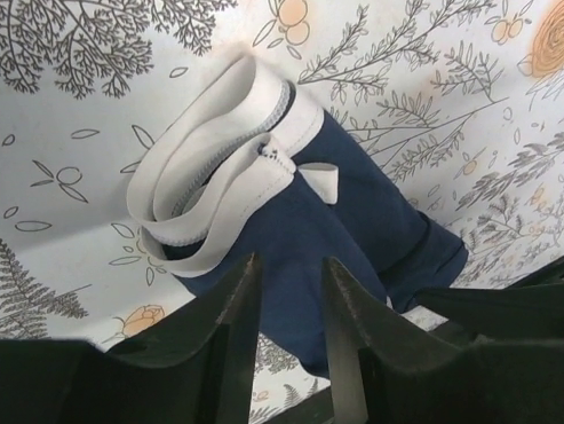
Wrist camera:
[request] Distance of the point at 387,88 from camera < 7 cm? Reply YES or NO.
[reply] NO
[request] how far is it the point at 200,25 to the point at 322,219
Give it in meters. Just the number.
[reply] 0.078
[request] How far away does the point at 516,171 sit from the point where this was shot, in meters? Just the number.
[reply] 0.272
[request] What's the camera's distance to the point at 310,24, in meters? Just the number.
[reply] 0.146
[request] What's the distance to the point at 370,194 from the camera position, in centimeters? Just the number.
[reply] 19.2
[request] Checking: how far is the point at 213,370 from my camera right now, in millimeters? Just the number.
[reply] 68
